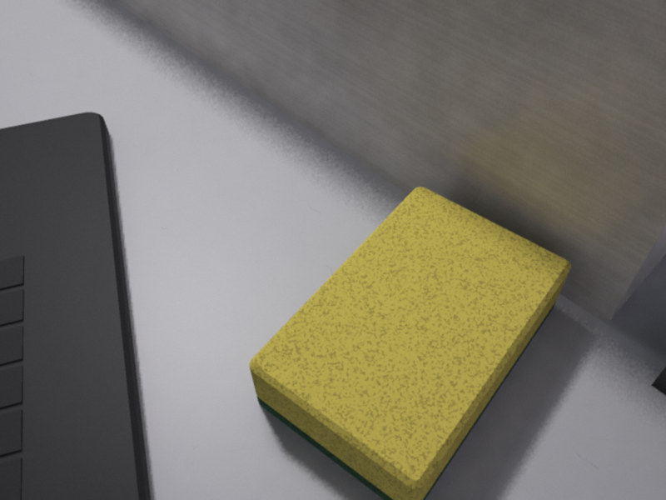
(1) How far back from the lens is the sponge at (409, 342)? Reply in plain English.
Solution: Its depth is about 9.0 inches.
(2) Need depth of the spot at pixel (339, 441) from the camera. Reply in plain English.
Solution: Looks like 8.4 inches.
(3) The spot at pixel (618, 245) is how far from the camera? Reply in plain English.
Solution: It's 9.4 inches away.
